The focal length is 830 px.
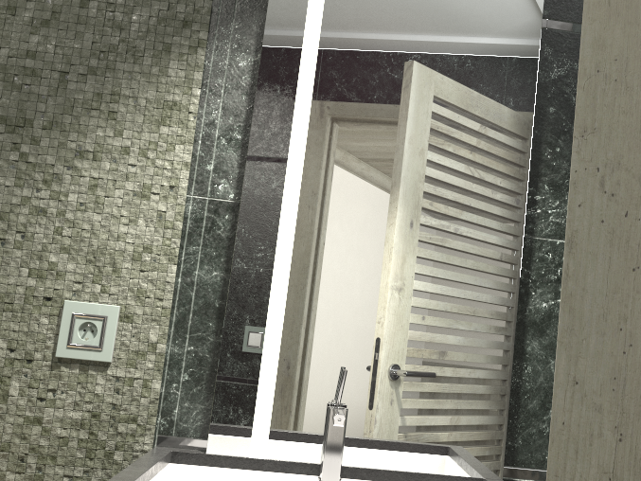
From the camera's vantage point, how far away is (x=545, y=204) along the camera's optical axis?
201 cm

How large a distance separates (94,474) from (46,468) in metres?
0.10

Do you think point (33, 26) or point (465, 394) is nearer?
point (465, 394)

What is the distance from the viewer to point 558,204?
2011mm

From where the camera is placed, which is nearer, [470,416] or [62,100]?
[470,416]

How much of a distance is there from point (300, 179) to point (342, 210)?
4.8 inches

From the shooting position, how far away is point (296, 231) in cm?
196

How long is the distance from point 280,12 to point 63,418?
107cm

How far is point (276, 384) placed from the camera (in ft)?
6.30

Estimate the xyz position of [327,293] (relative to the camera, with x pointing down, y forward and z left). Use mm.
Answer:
(122, 1941, -17)

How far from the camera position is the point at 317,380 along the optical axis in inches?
75.6

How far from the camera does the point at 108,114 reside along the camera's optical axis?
203 centimetres

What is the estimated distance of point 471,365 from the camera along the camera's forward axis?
1923mm

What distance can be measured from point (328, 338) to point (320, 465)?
284 millimetres

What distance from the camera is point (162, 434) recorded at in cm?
195

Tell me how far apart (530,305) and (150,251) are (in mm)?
916

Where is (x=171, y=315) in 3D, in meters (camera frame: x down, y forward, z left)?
(0.17, 1.98, 0.34)

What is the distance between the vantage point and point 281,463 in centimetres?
190

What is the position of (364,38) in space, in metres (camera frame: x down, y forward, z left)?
(-0.49, 2.01, -0.11)

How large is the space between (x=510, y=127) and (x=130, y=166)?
0.92 metres
